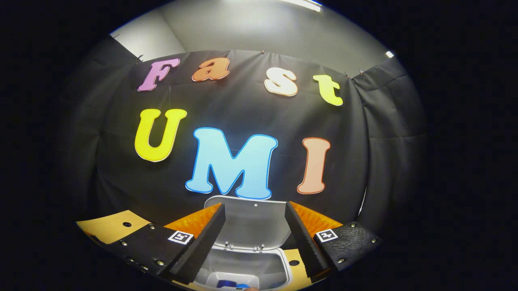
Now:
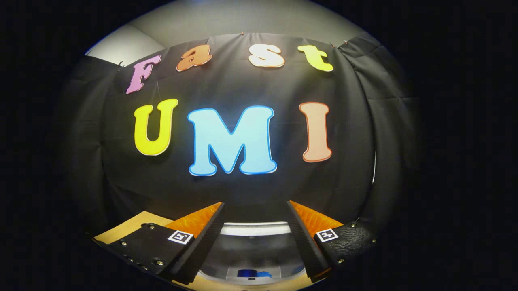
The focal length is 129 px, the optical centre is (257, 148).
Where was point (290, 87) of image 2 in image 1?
[298, 119]
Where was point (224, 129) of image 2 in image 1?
[227, 153]
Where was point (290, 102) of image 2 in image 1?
[295, 134]
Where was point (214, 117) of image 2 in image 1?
[220, 139]
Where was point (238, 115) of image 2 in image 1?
[243, 141]
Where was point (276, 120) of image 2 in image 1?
[278, 151]
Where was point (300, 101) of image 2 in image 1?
[305, 135]
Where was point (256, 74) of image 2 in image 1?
[268, 101]
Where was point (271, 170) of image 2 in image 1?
[265, 197]
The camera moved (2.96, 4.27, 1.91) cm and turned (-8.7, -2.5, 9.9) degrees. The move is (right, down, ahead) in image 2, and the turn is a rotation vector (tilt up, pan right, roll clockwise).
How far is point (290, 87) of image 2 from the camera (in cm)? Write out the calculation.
Same point in image 1: (298, 119)
Lens distortion: too large to triangulate
Estimated depth ≈ 50.9 cm
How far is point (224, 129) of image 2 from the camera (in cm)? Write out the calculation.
Same point in image 1: (227, 153)
Lens distortion: small
Corrected for the turn = (227, 153) rotated by (8.7, 2.5, -9.9) degrees = (232, 138)
Shift in y = 138 - 129 = 9 px, too small to triangulate
Estimated depth ≈ 48.3 cm
